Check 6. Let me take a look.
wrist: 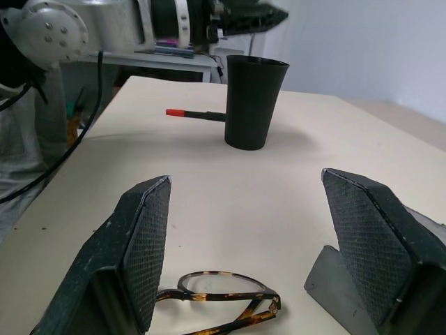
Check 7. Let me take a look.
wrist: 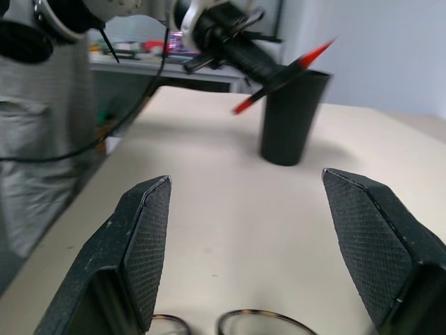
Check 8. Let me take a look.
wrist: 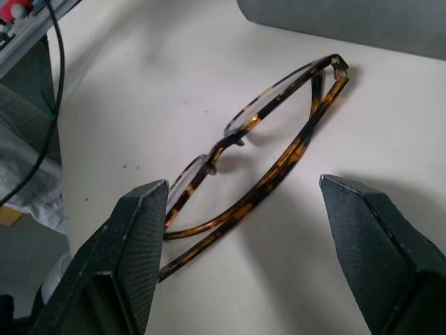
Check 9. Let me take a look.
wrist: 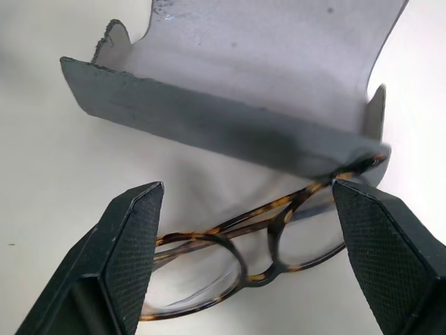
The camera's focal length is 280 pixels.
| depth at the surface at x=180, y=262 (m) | 0.129 |
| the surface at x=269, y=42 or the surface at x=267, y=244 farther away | surface at x=269, y=42 |
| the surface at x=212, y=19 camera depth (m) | 0.187 |
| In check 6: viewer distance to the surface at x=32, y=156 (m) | 0.883 |
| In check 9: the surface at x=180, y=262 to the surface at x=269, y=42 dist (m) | 0.143 |
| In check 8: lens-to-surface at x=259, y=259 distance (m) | 0.114 |
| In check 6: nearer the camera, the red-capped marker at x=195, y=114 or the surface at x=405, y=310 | surface at x=405, y=310 |
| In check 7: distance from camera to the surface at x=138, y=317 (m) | 0.065 |
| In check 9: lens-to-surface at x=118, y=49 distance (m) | 0.166 |
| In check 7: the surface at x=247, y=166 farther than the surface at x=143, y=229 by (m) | 0.284 |
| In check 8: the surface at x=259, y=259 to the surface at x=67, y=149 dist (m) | 0.234 |
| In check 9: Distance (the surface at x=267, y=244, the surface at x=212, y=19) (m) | 0.151 |
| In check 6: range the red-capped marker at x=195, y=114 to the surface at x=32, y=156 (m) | 0.697 |
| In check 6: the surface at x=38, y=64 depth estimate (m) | 0.267 |
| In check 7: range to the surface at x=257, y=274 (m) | 0.193 |
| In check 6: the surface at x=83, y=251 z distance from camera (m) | 0.061 |
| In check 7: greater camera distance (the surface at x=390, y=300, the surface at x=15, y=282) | surface at x=15, y=282 |
